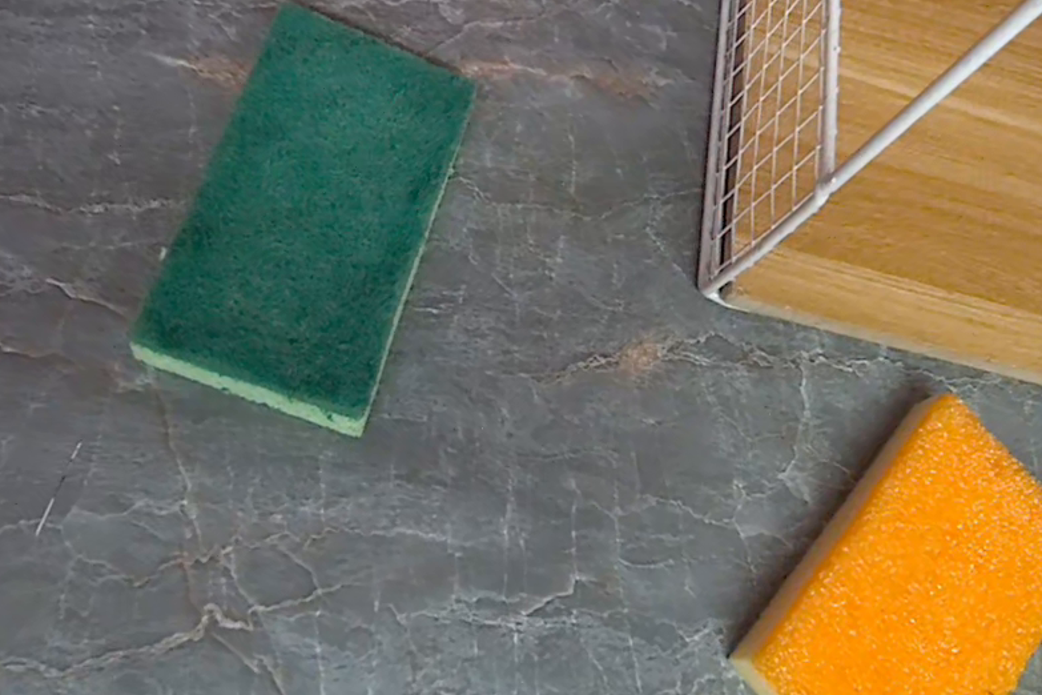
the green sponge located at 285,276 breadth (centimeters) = 6.7
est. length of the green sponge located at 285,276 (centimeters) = 11.6
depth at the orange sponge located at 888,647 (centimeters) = 27.3
